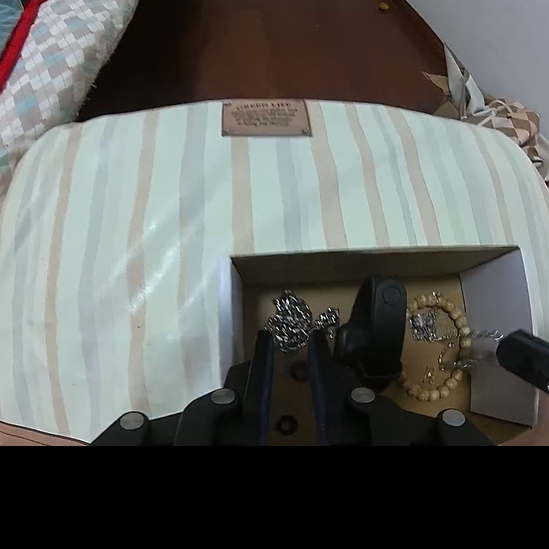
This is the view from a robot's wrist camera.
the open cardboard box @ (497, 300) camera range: 156 mm.
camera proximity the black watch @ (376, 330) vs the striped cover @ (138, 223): The black watch.
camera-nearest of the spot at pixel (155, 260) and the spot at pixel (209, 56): The spot at pixel (155, 260).
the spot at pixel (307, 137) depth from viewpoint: 242 mm.
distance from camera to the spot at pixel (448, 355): 179 mm.
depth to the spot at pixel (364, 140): 244 mm.
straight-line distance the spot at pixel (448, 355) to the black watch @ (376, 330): 99 mm.
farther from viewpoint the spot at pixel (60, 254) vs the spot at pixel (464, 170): The spot at pixel (464, 170).
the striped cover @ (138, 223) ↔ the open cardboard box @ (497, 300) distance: 263 mm.
